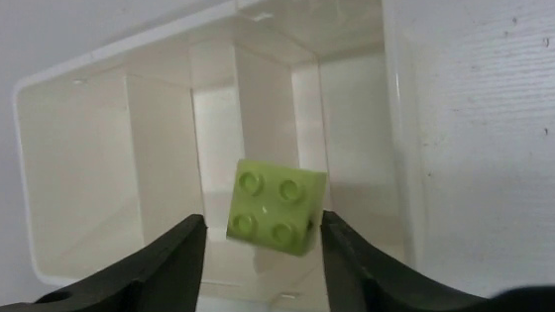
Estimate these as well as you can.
(1) Give the depth of the green square at column 276, row 213 relative to the camera. [inches] Roughly is fine.
Solution: 6 inches
(2) Tell me if the green square at column 276, row 213 would slide into a 0.6 inches opening without touching the sides. Reply YES or NO.
Solution: NO
